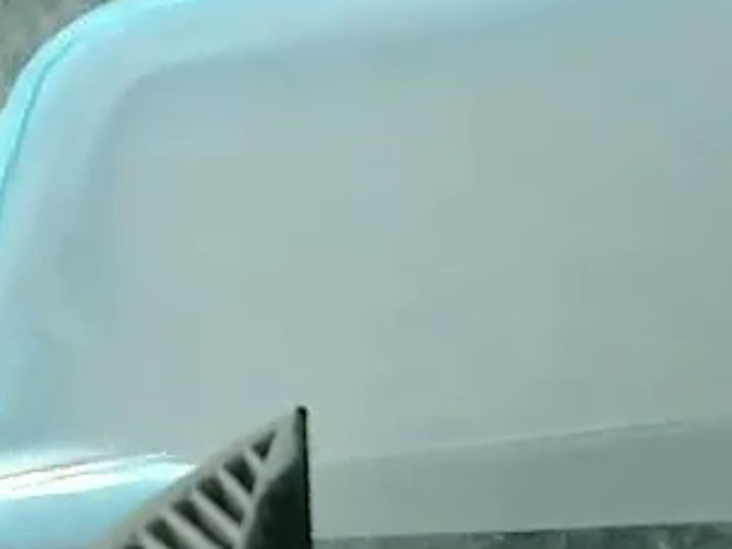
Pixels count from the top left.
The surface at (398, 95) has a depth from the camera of 19.0 centimetres.
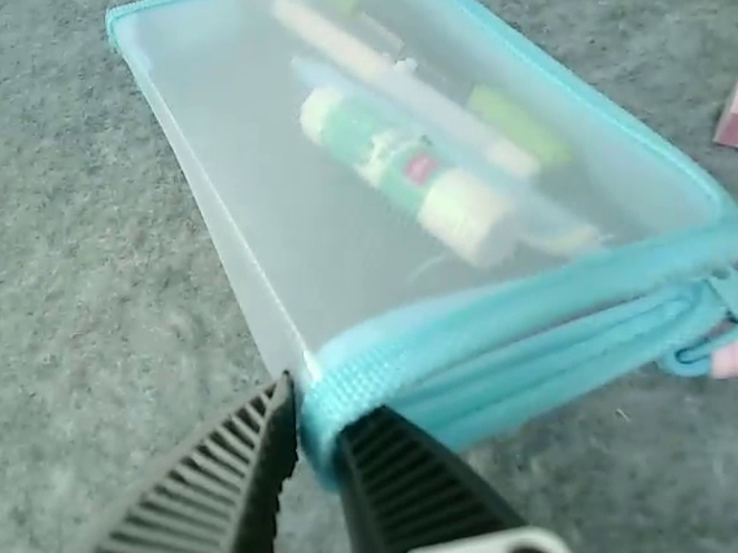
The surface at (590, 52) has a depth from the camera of 21.8 centimetres.
